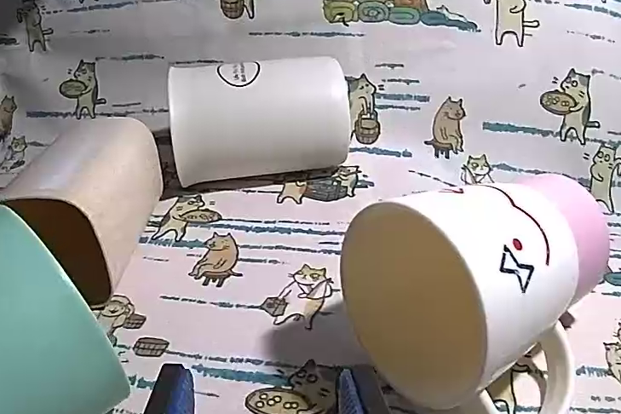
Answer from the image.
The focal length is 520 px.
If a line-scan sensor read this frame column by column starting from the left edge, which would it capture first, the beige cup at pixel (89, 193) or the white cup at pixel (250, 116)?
the beige cup

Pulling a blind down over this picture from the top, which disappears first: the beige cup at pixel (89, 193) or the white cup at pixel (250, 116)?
the white cup

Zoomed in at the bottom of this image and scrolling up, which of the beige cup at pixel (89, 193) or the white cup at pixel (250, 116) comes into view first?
the beige cup

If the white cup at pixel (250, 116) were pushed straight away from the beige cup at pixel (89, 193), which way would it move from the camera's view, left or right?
right

